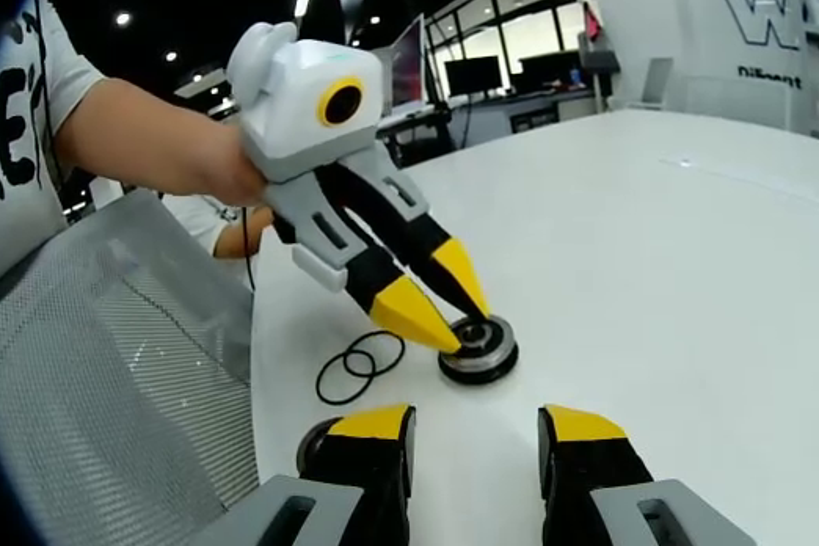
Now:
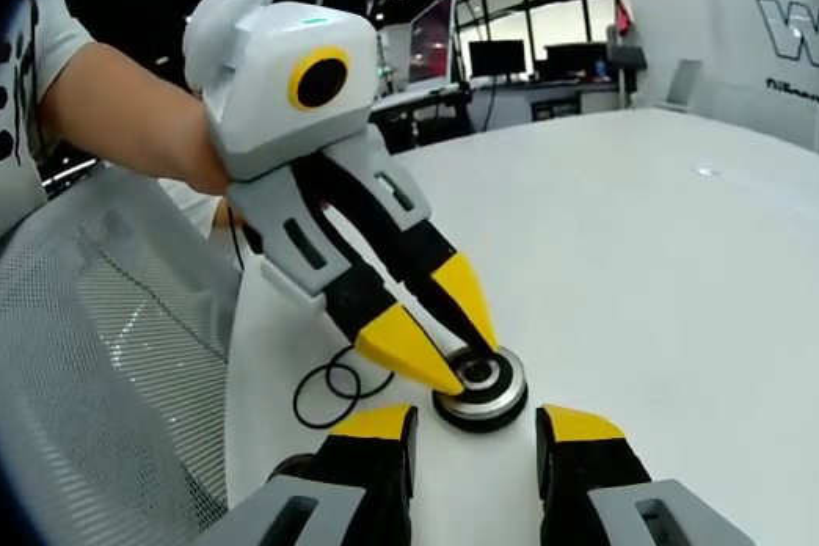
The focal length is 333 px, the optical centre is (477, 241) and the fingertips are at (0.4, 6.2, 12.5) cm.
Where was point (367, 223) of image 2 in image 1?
[377, 218]
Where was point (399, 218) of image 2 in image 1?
[404, 212]
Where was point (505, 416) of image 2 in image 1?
[498, 368]
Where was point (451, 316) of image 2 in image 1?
[450, 289]
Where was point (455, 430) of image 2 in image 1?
[459, 389]
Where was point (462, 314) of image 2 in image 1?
[459, 287]
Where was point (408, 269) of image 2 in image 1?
[413, 252]
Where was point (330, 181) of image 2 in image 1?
[345, 185]
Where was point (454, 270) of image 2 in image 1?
[450, 252]
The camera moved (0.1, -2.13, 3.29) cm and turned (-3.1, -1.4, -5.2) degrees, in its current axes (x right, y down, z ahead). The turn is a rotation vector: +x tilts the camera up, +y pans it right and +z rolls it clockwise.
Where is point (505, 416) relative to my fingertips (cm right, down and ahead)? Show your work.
Same point in image 1: (498, 368)
Lens distortion: too large to triangulate
Estimated depth ≈ 12.7 cm
Right of the camera ≈ 1.2 cm
Down from the camera ≈ 7.4 cm
Offset = (right, down, depth) − fingertips = (1.2, 7.4, 12.7) − (0.4, 6.2, 12.5) = (0.8, 1.2, 0.2) cm
Between the fingers? maybe
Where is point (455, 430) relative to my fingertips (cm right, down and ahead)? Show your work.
Same point in image 1: (459, 389)
Lens distortion: too large to triangulate
Estimated depth ≈ 13.5 cm
Right of the camera ≈ -1.0 cm
Down from the camera ≈ 8.7 cm
Offset = (right, down, depth) − fingertips = (-1.0, 8.7, 13.5) − (0.4, 6.2, 12.5) = (-1.4, 2.5, 1.0) cm
Between the fingers? no
